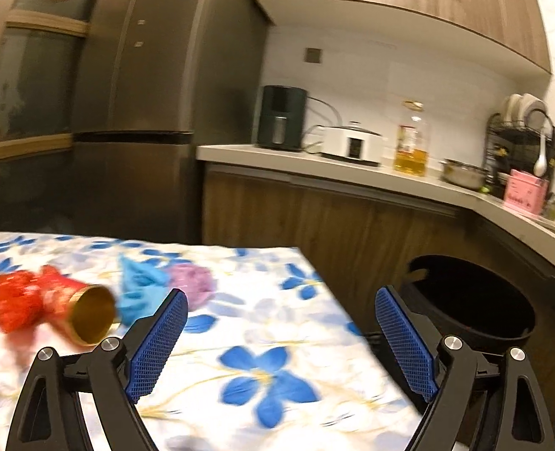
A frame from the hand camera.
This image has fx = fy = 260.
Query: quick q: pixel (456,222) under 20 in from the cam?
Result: no
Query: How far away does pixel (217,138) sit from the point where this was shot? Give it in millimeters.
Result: 981
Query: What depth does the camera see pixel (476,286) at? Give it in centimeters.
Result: 34.3
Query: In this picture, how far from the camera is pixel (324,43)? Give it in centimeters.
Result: 112.9
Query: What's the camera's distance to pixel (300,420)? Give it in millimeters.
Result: 173
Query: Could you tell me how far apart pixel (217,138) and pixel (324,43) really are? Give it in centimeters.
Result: 81.7
